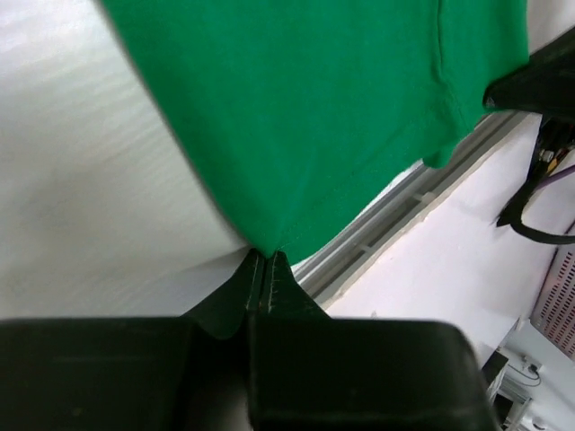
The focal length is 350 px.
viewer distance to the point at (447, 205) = 0.248 meters
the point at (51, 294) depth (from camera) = 0.101 meters
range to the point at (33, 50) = 0.077 meters
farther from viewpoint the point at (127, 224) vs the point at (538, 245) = the point at (538, 245)
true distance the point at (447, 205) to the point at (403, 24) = 0.139 meters
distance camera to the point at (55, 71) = 0.081 meters
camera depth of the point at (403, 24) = 0.150 meters
